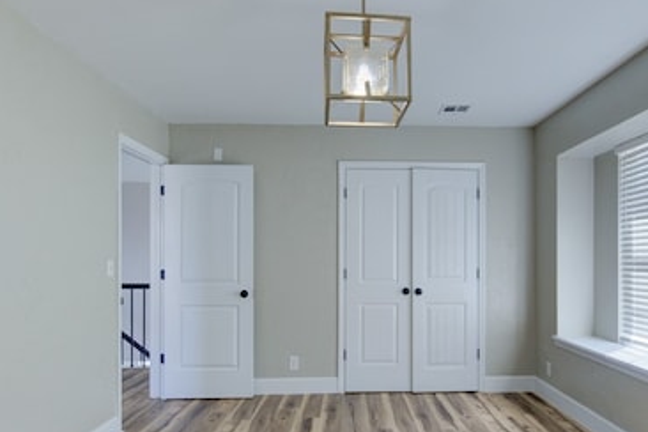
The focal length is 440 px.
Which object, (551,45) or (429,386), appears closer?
(551,45)

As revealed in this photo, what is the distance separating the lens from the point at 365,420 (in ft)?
10.7

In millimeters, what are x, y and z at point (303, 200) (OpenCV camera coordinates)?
(-158, -117, 4175)

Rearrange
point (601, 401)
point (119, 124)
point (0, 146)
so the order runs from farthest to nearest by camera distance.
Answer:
point (119, 124) > point (601, 401) > point (0, 146)

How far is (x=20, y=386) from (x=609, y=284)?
13.0ft

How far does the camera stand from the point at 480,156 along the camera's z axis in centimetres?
415

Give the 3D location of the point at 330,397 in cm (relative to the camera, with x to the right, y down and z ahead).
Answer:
(8, 165, 386)

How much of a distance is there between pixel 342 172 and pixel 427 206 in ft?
2.80

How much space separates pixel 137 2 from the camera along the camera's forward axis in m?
2.35

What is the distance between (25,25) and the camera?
101 inches

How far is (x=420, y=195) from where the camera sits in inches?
162

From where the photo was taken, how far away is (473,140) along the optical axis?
13.7ft

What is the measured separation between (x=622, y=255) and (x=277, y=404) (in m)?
3.06

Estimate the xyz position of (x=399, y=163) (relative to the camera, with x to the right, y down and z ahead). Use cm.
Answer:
(73, -47, 415)

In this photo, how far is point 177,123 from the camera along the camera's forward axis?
169 inches

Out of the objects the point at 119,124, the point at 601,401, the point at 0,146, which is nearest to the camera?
the point at 0,146

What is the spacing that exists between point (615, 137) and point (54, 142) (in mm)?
3650

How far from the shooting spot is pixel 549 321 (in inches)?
145

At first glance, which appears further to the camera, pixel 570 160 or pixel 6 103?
pixel 570 160

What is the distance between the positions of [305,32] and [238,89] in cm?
101

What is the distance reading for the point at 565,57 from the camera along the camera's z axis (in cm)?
270

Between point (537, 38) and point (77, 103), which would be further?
point (77, 103)

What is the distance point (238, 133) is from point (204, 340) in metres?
1.91
